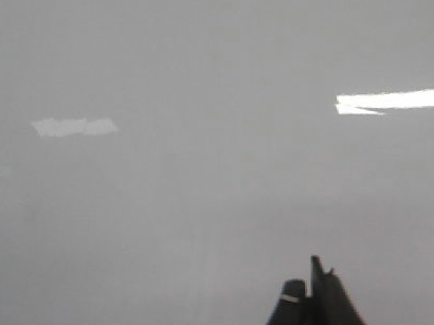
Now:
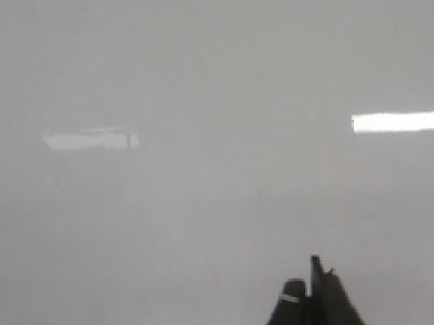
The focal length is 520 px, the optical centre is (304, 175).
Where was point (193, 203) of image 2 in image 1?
[138, 76]
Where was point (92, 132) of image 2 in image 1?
[22, 0]
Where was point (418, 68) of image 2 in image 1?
out of view
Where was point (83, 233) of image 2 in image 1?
[15, 117]
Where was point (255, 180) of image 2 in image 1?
[208, 45]
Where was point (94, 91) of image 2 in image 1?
out of view
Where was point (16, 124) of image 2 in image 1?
out of view
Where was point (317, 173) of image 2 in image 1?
[278, 32]
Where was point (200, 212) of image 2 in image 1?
[147, 86]
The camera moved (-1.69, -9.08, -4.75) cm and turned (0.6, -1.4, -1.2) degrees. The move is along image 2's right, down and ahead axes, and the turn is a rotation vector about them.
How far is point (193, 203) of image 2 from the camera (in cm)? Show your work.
In image 1: (138, 76)
Lens distortion: small
Corrected for the turn = (138, 76) rotated by (-0.6, 1.4, 1.2) degrees = (154, 79)
Parallax in y = 79 - 203 = -124 px
Pixels from centre = 79 - 175 = -96 px
Depth = (focal length * move down - pixels from centre * move ahead) / parallax = (520 * (-9.08) - (-96) * (-4.75)) / (-124) = (-4721.6 - 456) / (-124) = -5177.6 / (-124) = 41.8 cm
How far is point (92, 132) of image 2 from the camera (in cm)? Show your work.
In image 1: (22, 0)
Lens distortion: small
Corrected for the turn = (22, 0) rotated by (-0.6, 1.4, 1.2) degrees = (43, 3)
Parallax in y = 3 - 132 = -129 px
Pixels from centre = 3 - 175 = -172 px
Depth = (focal length * move down - pixels from centre * move ahead) / parallax = (520 * (-9.08) - (-172) * (-4.75)) / (-129) = (-4721.6 - 817) / (-129) = -5538.6 / (-129) = 42.9 cm
